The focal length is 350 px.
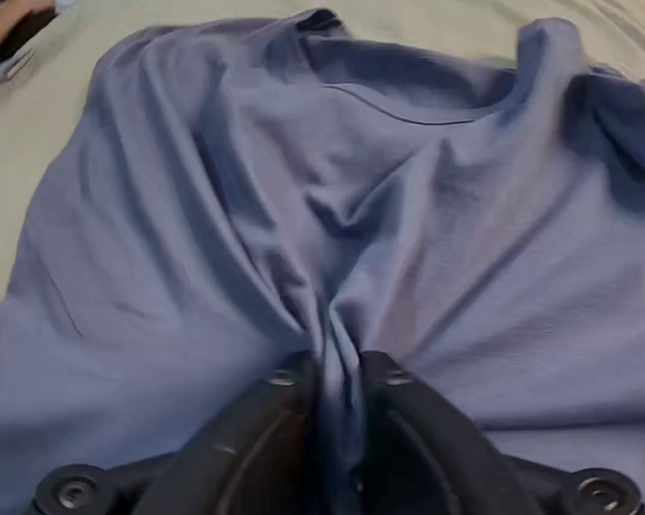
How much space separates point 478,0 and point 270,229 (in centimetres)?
28.3

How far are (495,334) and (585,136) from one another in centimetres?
12.8

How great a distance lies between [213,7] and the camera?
0.916 feet

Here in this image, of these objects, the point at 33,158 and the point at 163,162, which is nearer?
the point at 163,162

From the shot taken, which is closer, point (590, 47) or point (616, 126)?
point (616, 126)

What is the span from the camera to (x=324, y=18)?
193 mm

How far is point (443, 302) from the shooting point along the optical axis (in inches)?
4.65

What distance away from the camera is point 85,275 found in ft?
0.473

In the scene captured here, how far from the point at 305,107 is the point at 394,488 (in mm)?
161

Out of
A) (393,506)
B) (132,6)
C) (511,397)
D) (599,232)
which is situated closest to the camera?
(393,506)

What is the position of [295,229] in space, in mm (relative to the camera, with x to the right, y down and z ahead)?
(-11, -11, 140)

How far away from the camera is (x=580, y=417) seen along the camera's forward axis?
0.310ft

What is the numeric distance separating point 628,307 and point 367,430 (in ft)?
0.387

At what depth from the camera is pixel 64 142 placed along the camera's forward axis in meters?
0.205

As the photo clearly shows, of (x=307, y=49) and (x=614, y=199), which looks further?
(x=307, y=49)

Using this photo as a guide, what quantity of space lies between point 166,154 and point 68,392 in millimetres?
125

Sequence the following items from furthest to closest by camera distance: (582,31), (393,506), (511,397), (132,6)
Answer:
(132,6) > (582,31) > (511,397) > (393,506)

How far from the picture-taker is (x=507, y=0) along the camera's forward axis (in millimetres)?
227

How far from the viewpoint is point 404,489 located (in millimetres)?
68

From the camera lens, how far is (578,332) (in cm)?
10.7

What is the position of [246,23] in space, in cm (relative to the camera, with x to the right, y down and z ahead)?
(-5.6, -16.2, 20.1)

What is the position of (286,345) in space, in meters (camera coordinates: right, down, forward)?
(-0.013, 0.031, 0.121)

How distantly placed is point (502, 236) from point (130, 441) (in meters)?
0.167
